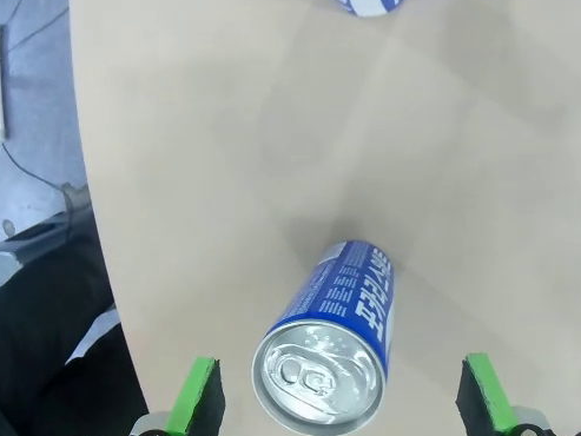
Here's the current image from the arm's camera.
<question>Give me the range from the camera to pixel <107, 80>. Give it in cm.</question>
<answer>29.9</answer>
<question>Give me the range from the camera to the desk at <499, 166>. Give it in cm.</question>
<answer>23.9</answer>
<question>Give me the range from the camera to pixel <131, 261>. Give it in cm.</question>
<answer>31.7</answer>
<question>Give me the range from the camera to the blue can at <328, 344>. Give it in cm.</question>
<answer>15.0</answer>
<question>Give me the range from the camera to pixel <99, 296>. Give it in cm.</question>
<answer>72.3</answer>
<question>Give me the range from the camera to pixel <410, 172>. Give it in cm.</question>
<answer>25.4</answer>
